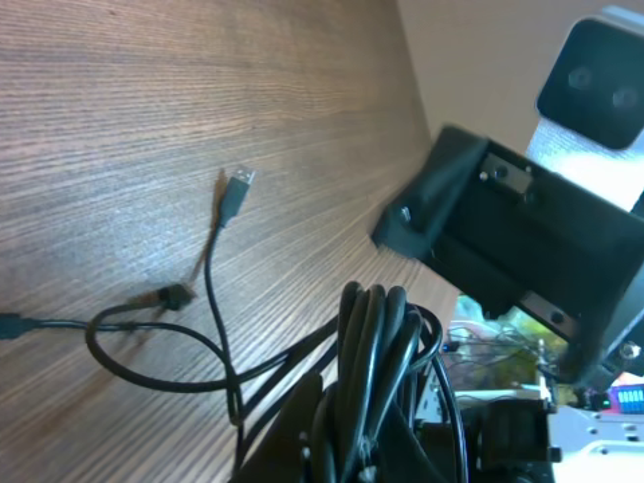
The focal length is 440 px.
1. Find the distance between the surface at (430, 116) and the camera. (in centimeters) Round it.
85 centimeters.
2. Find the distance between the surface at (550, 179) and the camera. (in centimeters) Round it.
16 centimeters.
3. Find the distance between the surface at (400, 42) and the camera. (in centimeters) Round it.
78 centimeters.
